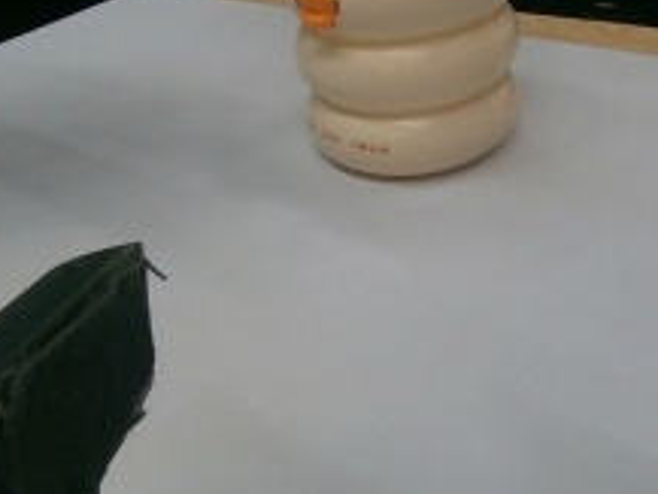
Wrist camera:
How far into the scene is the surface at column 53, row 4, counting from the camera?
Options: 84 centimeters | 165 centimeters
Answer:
84 centimeters
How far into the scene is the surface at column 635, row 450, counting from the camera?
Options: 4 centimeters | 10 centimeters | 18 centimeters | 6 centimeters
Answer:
18 centimeters
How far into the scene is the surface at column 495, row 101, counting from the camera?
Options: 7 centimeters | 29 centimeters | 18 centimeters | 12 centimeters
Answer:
29 centimeters
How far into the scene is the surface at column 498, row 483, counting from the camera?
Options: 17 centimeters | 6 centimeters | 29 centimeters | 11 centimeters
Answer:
17 centimeters
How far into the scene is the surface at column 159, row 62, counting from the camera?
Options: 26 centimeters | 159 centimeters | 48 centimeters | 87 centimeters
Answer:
48 centimeters
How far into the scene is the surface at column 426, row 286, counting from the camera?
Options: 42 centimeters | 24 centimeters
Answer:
24 centimeters
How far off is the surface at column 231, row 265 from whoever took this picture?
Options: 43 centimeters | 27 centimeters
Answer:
27 centimeters
